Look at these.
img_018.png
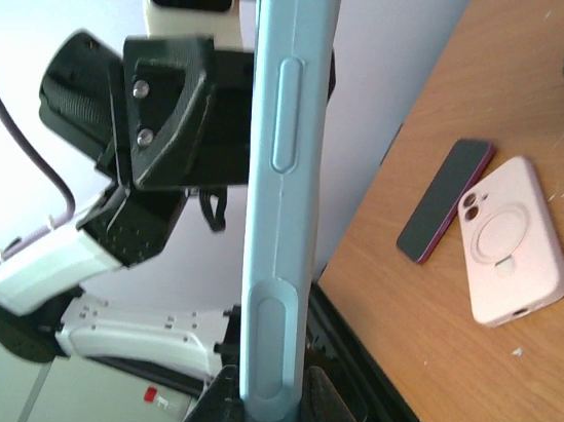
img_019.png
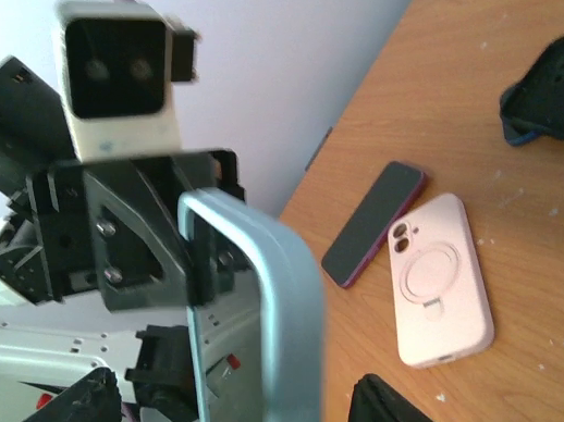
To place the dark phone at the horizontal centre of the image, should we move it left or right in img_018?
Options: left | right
left
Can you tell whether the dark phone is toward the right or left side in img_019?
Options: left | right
right
